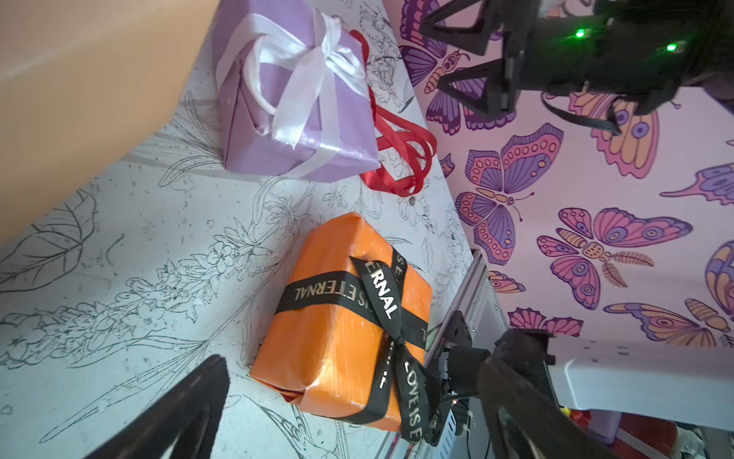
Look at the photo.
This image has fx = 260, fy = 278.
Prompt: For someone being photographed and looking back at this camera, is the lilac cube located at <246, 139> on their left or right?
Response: Right.

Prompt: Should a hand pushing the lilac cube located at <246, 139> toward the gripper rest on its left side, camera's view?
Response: Yes.

